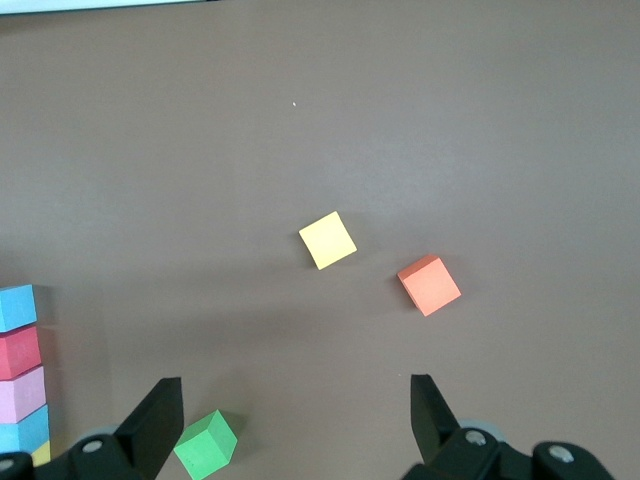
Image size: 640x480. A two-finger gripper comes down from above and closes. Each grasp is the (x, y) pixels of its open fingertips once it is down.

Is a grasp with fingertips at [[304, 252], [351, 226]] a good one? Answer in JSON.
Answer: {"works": true}

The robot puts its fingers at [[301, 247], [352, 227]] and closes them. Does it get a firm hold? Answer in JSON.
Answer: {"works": true}

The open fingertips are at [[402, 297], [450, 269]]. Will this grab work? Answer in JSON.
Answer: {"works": true}

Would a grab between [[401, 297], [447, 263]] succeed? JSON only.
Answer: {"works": true}

